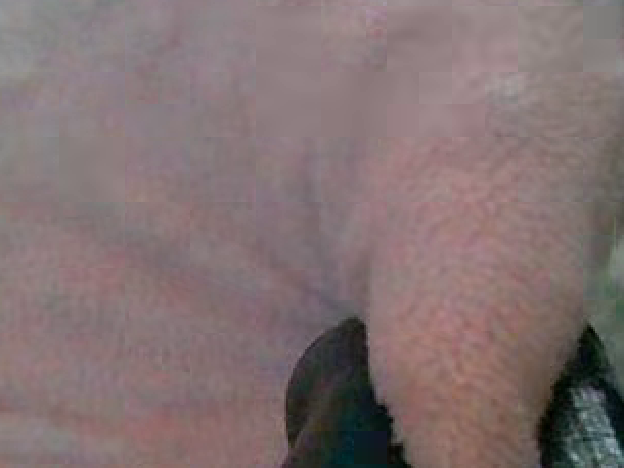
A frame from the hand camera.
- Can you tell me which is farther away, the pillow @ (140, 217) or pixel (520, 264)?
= pillow @ (140, 217)
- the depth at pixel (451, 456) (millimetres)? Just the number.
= 59
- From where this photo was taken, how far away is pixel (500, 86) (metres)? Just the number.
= 0.079
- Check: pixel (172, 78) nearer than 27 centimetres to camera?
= Yes
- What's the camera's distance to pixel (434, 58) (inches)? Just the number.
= 3.5
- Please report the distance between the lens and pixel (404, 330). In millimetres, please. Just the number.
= 65
